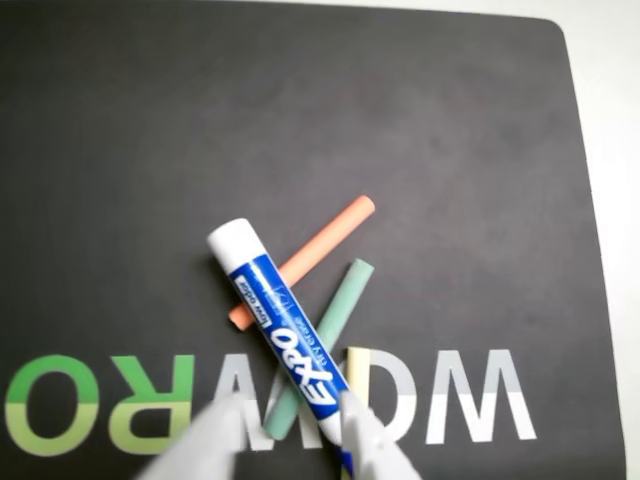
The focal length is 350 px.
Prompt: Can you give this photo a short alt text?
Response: Marker and pastel sticks on a dark mat

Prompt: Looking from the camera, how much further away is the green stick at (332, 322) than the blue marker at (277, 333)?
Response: 2.0cm

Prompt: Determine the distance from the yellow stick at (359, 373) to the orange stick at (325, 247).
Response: 5.5cm

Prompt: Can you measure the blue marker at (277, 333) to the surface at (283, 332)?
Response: 0.2cm

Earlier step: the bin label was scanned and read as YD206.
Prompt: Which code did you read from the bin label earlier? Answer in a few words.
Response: YD206

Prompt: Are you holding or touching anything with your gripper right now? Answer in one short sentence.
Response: My fingers are close to the lower end of the pile, but I can't tell from this view whether they are touching anything.

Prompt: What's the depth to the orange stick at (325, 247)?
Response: 15.4cm

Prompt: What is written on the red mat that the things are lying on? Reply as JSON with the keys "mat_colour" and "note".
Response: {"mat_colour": "black", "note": "The mat is black, not red; it has large green and white-grey letters that look upside down from here."}

